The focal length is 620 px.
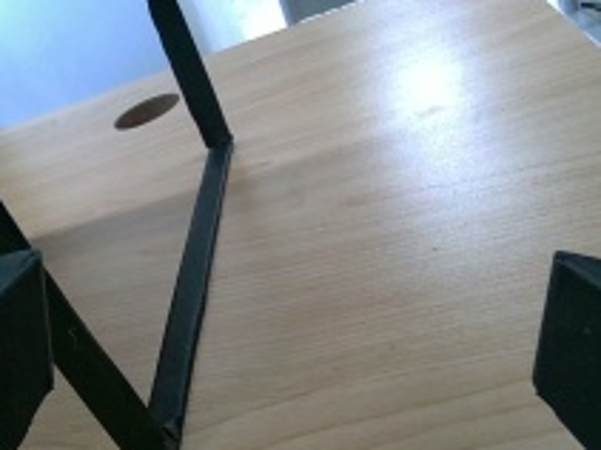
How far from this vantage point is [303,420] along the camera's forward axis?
16.5cm

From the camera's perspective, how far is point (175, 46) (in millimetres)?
295

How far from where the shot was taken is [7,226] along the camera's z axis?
0.112 meters

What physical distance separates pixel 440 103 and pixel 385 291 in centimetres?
12.6

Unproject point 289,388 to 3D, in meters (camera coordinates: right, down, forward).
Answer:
(-0.004, 0.047, 0.176)

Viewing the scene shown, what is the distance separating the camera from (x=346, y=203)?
247 millimetres

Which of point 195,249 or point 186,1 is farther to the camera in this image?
point 186,1

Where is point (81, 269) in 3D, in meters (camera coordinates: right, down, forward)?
(-0.099, 0.020, 0.271)

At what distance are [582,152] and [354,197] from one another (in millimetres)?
81

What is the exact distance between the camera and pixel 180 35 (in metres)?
0.293

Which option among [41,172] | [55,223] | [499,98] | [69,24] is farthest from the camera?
[69,24]

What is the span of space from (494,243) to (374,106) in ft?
0.422

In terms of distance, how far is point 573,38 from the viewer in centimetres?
30.3

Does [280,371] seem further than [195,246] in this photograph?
No

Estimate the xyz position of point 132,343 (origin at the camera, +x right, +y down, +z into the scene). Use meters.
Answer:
(-0.060, 0.042, 0.215)

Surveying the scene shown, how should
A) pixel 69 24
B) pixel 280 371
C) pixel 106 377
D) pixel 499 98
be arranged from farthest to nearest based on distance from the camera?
pixel 69 24
pixel 499 98
pixel 280 371
pixel 106 377

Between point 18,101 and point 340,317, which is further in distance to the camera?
point 18,101

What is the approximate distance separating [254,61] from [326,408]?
315 millimetres

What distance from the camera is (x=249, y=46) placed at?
1.540ft

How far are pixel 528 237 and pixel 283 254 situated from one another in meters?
0.084

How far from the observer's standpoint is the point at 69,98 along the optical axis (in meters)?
1.824

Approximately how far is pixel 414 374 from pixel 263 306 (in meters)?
0.062

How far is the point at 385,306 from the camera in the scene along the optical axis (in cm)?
19.3
